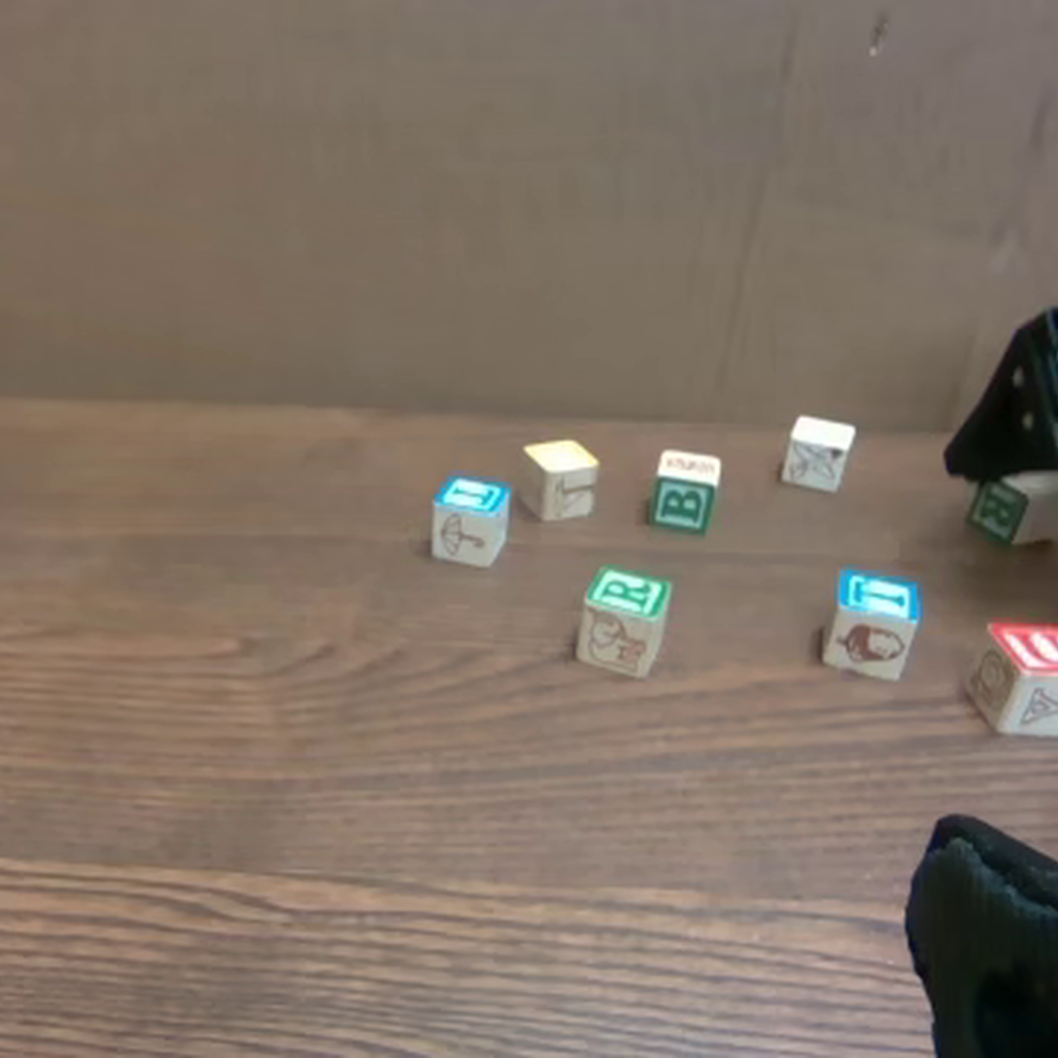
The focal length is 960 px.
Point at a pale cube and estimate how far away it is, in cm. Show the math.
Pixel: (1035, 677)
Edge pixels: (1012, 733), (1056, 628)
Size in the image = √((1056 − 1012)² + (733 − 628)²) = 114 px
Actual size ≈ 4.4 cm
Depth = focal length × actual size / size in the image = 960 × 4.4 / 114 = 37.1 cm
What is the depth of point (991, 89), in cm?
51.5
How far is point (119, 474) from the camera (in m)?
0.539
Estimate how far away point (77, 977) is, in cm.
26.8
